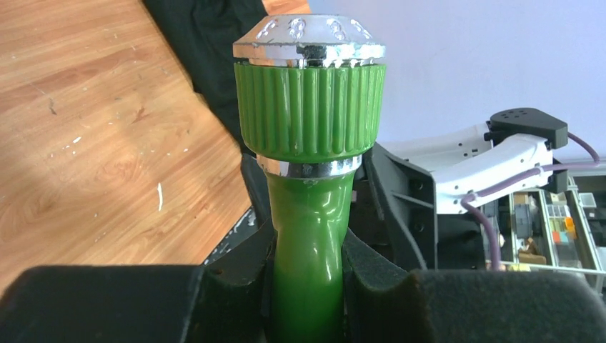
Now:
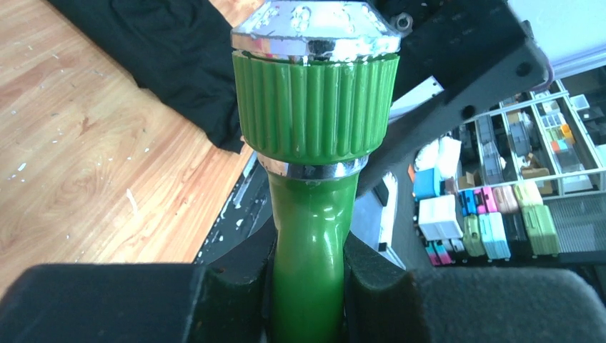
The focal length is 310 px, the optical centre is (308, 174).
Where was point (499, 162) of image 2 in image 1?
[498, 239]
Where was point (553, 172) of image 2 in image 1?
[550, 262]
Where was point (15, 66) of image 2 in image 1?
[99, 49]
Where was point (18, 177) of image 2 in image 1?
[70, 148]
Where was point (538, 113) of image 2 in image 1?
[545, 200]
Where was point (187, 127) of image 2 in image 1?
[225, 138]
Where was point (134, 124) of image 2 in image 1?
[181, 124]
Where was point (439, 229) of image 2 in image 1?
hidden
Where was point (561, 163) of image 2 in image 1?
[559, 255]
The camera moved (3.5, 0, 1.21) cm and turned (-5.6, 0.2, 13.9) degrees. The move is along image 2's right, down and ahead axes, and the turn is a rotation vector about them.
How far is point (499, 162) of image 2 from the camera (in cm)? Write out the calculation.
Same point in image 1: (498, 239)
Lens distortion: small
Corrected for the turn = (498, 239) rotated by (5.6, -0.2, -13.9) degrees = (501, 161)
Parallax in x = 501 − 499 = 2 px, too small to triangulate
Estimated depth ≈ 407.4 cm
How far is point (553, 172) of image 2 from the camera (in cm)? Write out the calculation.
Same point in image 1: (550, 262)
Lens distortion: small
Corrected for the turn = (550, 262) rotated by (5.6, -0.2, -13.9) degrees = (555, 171)
Parallax in x = 555 − 553 = 2 px, too small to triangulate
Estimated depth ≈ 369.3 cm
